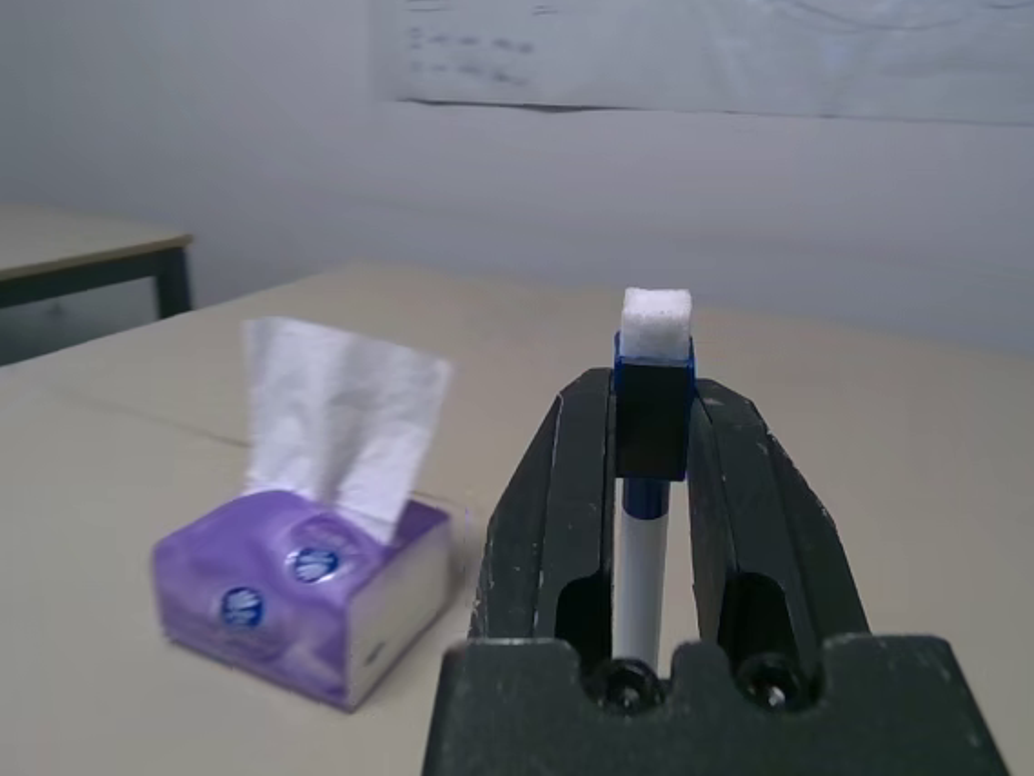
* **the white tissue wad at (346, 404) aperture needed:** 10 centimetres
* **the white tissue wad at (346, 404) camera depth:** 36 centimetres
